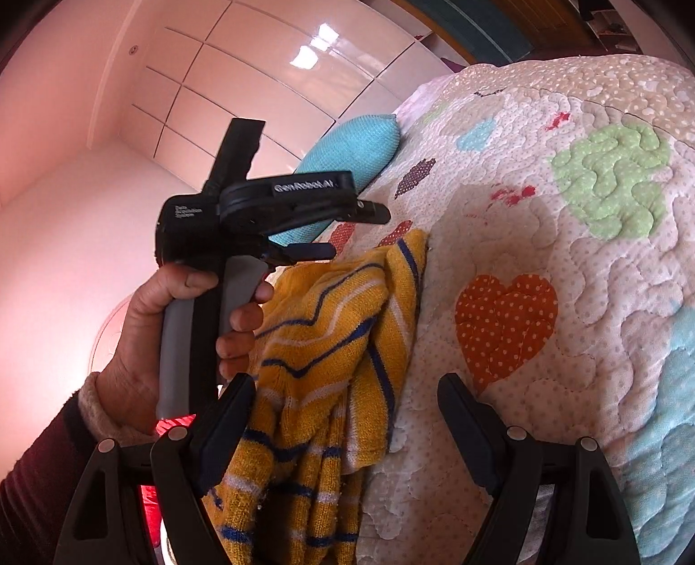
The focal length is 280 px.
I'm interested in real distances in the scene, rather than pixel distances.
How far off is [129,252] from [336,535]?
7.127 feet

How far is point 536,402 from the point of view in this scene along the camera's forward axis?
7.5 centimetres

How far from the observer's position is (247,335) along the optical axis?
16.4cm

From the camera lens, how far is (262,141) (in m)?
1.931

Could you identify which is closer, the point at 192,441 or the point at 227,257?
the point at 192,441

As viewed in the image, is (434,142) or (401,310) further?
(434,142)

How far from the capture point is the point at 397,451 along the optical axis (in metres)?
0.114

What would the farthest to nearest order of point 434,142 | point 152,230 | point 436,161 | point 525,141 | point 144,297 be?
point 152,230
point 434,142
point 436,161
point 525,141
point 144,297

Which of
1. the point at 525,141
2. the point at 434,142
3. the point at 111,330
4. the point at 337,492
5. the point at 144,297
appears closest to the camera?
the point at 337,492

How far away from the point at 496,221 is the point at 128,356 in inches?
9.53

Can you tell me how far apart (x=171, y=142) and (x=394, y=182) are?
101.79 inches

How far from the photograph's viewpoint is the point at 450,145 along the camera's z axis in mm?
275

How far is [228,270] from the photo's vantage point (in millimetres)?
169

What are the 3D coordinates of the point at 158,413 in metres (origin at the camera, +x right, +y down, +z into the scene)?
(-0.115, 0.076, 0.124)

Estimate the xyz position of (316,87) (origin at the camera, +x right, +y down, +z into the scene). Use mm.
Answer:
(-216, -1396, 1610)

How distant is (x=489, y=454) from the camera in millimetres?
58

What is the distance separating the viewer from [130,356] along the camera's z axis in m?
0.128

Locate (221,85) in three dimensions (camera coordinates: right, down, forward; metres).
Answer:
(-0.985, -1.572, 1.606)

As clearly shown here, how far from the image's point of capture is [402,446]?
0.114m

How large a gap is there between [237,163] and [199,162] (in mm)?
2514

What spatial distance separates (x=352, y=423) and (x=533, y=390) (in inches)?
3.20

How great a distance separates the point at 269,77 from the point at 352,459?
223.9 centimetres

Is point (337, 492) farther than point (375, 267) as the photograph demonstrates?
No
